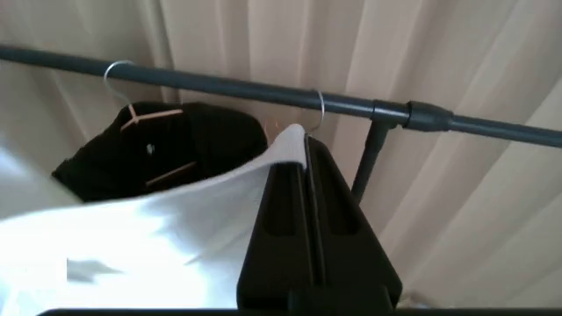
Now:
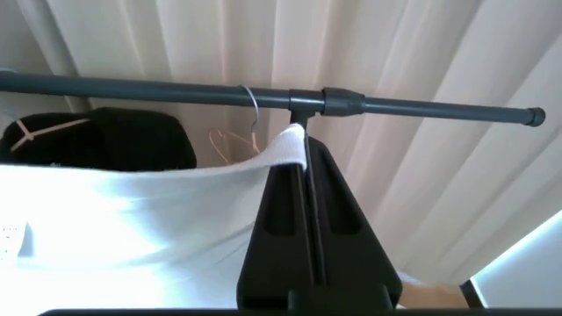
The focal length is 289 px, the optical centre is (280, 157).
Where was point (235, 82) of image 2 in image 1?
[309, 85]
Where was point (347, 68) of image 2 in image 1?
[427, 82]
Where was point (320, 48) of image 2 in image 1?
[401, 59]
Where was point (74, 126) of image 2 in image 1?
[170, 116]
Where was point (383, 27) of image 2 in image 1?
[474, 42]
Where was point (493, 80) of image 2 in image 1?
out of view
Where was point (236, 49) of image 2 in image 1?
[316, 54]
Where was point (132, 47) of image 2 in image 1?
[220, 47]
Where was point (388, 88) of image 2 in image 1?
[470, 105]
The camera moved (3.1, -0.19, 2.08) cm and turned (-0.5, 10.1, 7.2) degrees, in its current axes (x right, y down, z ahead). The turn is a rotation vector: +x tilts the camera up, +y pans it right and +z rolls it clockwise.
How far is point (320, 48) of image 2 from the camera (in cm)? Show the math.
Match in image 1: (401, 59)
Lens distortion: small
Without the rotation = (401, 59) rotated by (0.5, -10.1, -7.2) degrees = (333, 51)
Disparity in x = 333 - 320 = 13 px
Pixels from centre = 333 - 280 = 53 px
Depth = (focal length · move right - pixels from centre · move ahead) / disparity = (289 · 3.1 - 53 · 2.08) / 13 = (895.9 - 110.24) / 13 = 785.66 / 13 = 60.4 cm
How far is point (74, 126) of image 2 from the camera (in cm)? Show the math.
Match in image 1: (170, 116)
Lens distortion: small
Without the rotation = (170, 116) rotated by (0.5, -10.1, -7.2) degrees = (102, 128)
Disparity in x = 102 - 74 = 28 px
Pixels from centre = 102 - 280 = -178 px
Depth = (focal length · move right - pixels from centre · move ahead) / disparity = (289 · 3.1 - (-178) · 2.08) / 28 = (895.9 - (-370.24)) / 28 = 1266.14 / 28 = 45.2 cm
